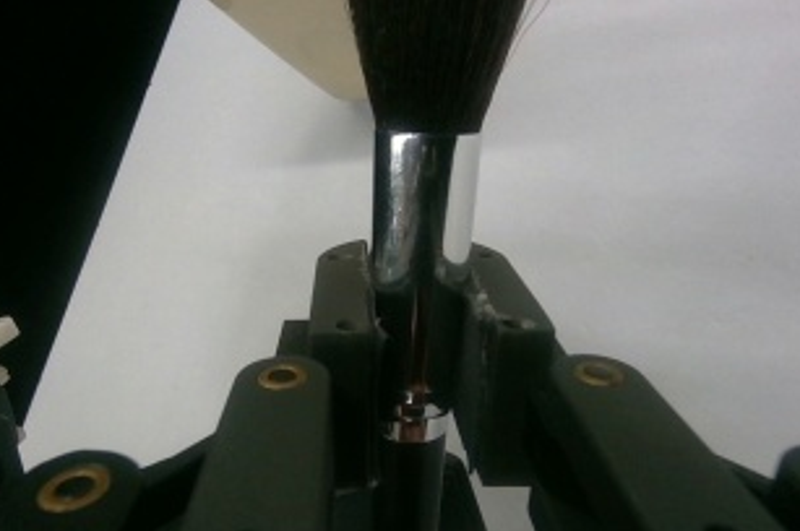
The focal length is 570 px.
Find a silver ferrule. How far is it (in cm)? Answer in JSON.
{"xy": [426, 162], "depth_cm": 8.4}
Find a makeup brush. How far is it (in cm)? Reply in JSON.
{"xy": [433, 40], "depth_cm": 7.3}
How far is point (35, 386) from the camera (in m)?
0.43
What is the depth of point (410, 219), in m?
0.09
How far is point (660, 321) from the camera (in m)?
0.16
